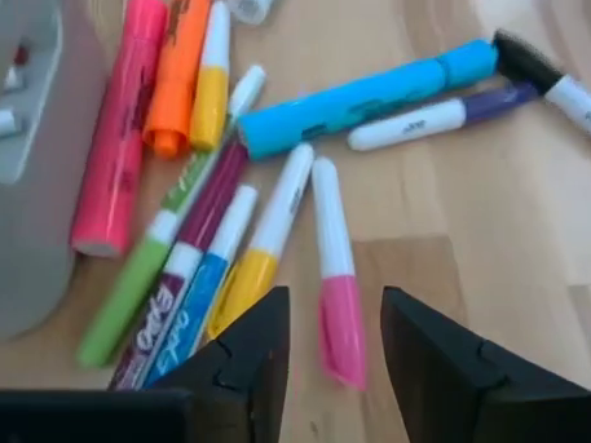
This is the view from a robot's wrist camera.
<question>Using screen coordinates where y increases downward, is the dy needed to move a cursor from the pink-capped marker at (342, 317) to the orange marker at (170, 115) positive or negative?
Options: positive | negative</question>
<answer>negative</answer>
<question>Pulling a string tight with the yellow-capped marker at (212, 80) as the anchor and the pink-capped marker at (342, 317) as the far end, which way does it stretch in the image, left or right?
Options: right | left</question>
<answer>right</answer>
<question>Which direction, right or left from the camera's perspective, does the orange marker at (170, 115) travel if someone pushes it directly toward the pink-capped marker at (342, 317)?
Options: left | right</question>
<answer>right</answer>
